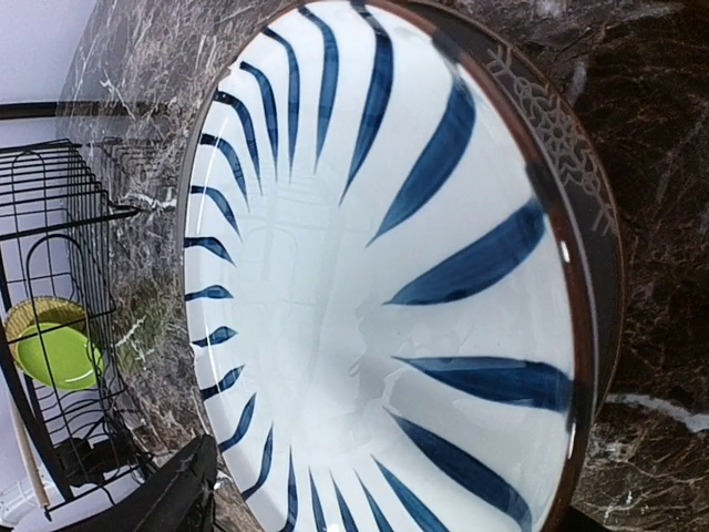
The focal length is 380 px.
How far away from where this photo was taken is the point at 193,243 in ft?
0.603

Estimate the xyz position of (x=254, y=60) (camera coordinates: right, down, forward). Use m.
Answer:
(-0.034, -0.079, 0.128)

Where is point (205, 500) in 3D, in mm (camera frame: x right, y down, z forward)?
(-36, 61, 82)

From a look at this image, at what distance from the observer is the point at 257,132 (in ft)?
0.461

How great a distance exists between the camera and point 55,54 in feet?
1.642

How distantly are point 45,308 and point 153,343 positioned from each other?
0.840 feet

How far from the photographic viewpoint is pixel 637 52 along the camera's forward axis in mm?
71

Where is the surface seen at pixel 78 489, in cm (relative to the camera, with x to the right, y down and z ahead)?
(-48.3, 40.4, 48.7)

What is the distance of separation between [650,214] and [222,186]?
16.4cm

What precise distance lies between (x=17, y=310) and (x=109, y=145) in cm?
29.9

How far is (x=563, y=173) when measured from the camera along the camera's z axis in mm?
72

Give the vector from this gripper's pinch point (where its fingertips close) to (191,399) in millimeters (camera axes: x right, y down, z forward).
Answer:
(-133, 63, 203)

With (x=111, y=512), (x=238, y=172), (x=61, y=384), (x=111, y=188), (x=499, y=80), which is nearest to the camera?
(x=111, y=512)

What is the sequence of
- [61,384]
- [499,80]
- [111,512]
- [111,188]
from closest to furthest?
[111,512] < [499,80] < [111,188] < [61,384]

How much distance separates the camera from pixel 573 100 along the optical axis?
0.288 feet

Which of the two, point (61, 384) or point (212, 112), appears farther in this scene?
point (61, 384)

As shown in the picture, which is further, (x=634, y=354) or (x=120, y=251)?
(x=120, y=251)

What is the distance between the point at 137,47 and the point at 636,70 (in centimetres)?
36.9

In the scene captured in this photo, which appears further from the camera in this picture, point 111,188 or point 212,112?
point 111,188

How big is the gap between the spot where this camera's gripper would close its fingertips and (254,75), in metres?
0.136

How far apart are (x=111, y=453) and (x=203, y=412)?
0.485 metres

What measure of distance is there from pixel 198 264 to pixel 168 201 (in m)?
0.103

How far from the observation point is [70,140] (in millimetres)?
524

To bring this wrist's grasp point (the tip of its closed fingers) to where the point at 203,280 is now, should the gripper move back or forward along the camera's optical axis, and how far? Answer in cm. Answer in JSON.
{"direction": "forward", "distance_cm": 9.0}

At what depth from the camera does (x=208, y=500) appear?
3.33 inches

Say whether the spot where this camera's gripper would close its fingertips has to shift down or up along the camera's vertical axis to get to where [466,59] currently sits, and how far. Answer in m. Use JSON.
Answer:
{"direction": "up", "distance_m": 0.102}

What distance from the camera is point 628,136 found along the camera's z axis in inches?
3.14
